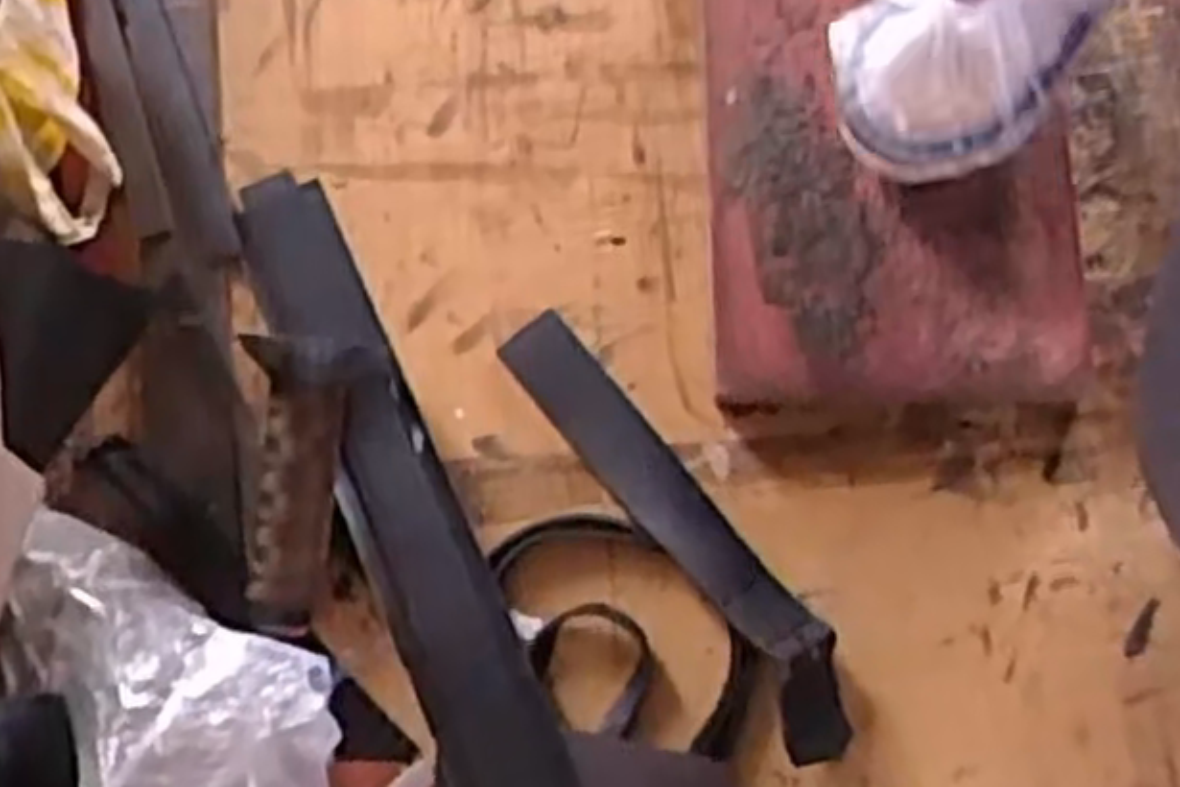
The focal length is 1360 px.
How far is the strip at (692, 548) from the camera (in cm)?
67.2
